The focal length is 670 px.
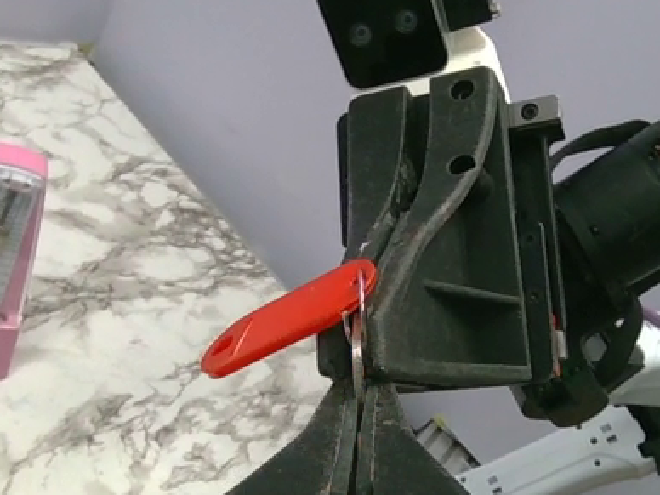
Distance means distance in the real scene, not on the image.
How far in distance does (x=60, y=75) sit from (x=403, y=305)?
0.91 meters

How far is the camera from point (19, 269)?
0.54 metres

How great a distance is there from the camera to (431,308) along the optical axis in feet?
0.55

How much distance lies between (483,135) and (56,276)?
60.5 centimetres

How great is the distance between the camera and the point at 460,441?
89.0cm

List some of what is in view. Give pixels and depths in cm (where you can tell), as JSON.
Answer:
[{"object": "red keyring", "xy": [279, 325]}, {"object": "keys", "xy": [356, 352], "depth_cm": 13.4}]

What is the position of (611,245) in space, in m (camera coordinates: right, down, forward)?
(0.121, -0.001, 0.278)

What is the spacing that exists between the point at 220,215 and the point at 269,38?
24.1cm

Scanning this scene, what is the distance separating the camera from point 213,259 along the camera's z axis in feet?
2.84

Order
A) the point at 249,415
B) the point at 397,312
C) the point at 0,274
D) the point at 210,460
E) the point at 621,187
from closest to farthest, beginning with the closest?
the point at 397,312 → the point at 621,187 → the point at 0,274 → the point at 210,460 → the point at 249,415

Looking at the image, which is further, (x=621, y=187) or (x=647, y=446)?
(x=647, y=446)

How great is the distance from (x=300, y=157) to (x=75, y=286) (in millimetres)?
340

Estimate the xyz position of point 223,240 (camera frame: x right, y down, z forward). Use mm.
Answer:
(-139, -7, 906)

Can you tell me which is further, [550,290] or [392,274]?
[550,290]

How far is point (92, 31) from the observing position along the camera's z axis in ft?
3.39

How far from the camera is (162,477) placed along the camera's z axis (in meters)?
0.61

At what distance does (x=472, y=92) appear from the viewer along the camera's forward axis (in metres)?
0.21

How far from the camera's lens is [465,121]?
20.5cm
